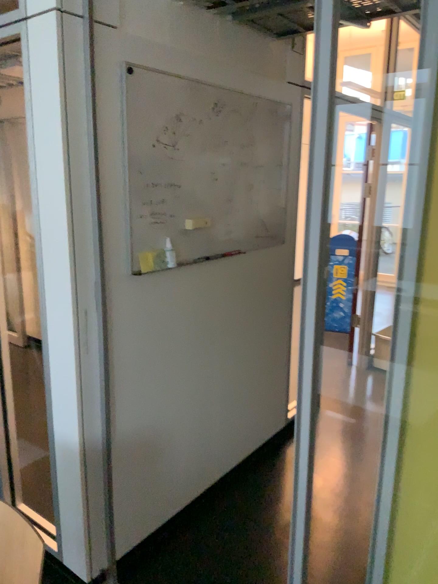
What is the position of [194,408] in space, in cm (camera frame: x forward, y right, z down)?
(236, -12, 59)

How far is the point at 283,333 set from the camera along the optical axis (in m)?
2.99

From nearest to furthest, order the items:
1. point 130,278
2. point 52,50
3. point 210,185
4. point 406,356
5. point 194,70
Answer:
point 406,356, point 52,50, point 130,278, point 194,70, point 210,185

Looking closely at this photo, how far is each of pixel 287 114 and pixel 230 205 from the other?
71 centimetres

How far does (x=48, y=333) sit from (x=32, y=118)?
758mm

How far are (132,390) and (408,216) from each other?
53.1 inches

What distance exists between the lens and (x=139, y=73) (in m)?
1.76

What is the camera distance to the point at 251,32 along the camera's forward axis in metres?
2.32

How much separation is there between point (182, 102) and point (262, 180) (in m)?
0.71

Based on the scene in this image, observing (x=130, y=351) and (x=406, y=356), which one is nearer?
(x=406, y=356)

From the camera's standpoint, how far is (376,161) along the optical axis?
13.1 feet

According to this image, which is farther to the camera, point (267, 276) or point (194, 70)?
point (267, 276)

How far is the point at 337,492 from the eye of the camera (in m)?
2.61

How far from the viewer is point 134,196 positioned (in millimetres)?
1821

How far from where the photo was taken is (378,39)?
387cm

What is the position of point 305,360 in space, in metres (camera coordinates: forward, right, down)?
(1.14, 0.21, 0.18)

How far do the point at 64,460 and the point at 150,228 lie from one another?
37.7 inches

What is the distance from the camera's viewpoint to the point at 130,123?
175 cm

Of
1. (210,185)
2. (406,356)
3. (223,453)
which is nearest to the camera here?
(406,356)

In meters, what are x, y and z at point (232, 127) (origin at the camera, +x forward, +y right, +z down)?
(2.27, 0.07, -0.73)

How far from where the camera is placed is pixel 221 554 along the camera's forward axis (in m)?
2.17

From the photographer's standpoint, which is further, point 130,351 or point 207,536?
point 207,536

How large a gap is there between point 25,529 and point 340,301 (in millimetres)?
3790
